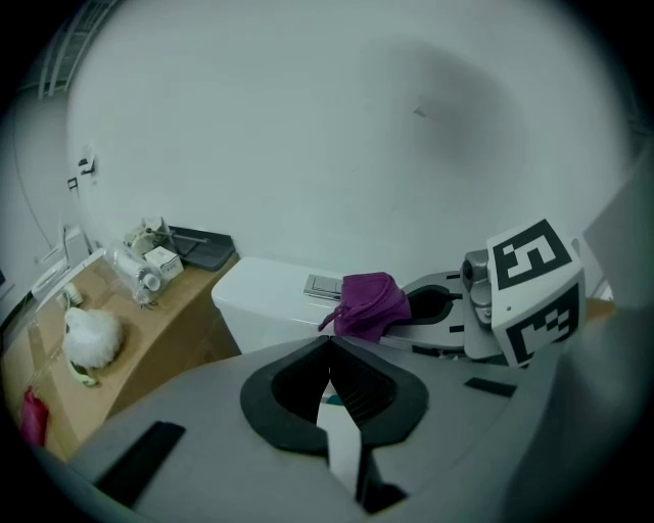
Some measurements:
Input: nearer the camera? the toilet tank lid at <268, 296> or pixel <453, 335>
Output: pixel <453, 335>
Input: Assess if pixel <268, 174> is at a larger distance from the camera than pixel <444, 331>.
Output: Yes
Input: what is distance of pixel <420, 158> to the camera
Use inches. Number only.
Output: 9.9
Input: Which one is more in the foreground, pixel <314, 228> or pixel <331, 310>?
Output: pixel <331, 310>
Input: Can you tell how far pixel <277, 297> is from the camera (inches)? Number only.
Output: 8.9
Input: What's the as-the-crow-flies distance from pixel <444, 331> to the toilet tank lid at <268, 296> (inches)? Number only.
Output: 8.8
